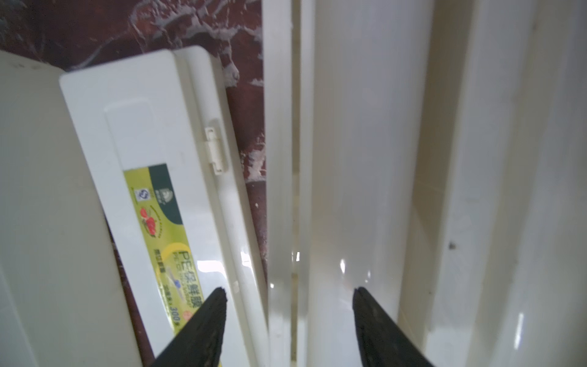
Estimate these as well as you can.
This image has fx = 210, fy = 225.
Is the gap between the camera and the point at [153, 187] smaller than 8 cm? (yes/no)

no

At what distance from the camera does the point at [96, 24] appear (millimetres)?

147 mm

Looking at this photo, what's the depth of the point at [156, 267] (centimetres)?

14 cm

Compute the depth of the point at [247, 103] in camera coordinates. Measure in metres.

0.15 m

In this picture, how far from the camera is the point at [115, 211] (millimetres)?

137 mm

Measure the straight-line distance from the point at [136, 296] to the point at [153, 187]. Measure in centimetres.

8 cm

